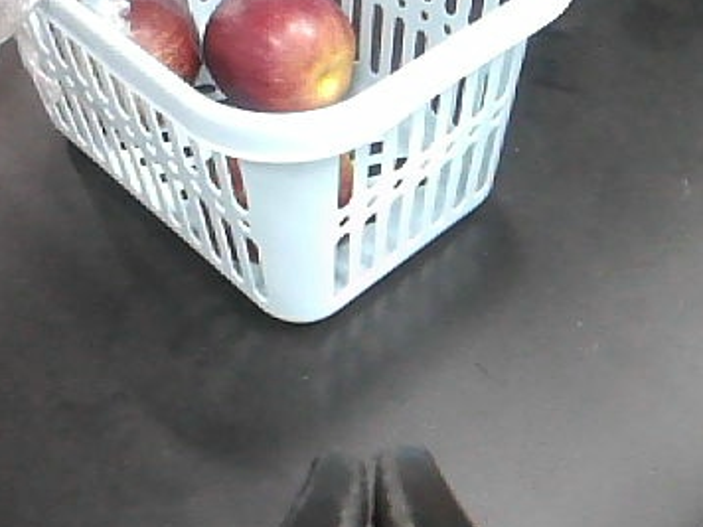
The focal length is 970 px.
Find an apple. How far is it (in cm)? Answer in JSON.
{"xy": [281, 44], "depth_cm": 50.5}
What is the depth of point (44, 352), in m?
0.454
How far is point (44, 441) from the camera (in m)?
0.424
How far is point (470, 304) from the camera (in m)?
0.476
